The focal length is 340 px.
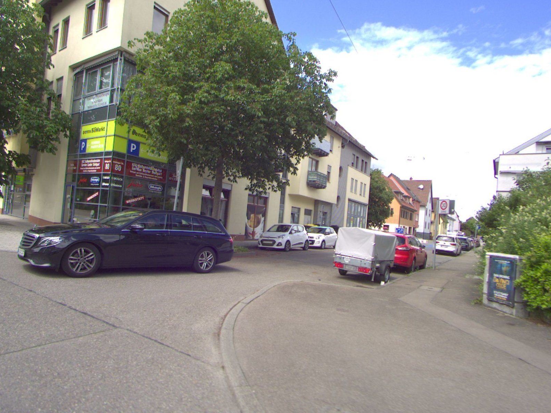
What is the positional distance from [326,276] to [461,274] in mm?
6748

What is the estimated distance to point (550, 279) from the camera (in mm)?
6126

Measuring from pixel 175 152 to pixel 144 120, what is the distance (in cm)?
191

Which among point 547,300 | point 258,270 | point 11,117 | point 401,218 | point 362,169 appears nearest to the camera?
point 547,300

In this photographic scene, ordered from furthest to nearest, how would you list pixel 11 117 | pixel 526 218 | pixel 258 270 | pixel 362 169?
pixel 362 169 > pixel 11 117 > pixel 258 270 > pixel 526 218

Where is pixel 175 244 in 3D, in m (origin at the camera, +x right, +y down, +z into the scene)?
(-2.34, 0.85, 7.81)

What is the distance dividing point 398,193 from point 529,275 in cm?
5191

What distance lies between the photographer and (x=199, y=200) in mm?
17813

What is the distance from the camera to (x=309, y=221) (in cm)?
3214

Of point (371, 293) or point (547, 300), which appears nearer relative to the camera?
point (547, 300)

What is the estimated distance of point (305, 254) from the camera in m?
17.0

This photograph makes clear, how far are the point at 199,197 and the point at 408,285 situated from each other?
11.5m

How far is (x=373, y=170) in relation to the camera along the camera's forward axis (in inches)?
1944

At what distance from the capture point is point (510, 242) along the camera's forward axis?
7108 millimetres

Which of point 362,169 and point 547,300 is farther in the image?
point 362,169

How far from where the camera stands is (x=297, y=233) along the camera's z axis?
19.0 m

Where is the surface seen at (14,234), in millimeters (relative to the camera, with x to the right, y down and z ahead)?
(-9959, 1044, 12615)

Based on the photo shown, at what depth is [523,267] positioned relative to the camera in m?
6.62

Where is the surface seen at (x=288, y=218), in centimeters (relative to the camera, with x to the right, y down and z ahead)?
(110, 95, 2860)

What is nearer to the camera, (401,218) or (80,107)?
(80,107)

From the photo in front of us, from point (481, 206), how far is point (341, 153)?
24.0 m

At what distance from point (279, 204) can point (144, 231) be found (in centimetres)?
1752

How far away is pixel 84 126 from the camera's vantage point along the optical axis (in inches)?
611
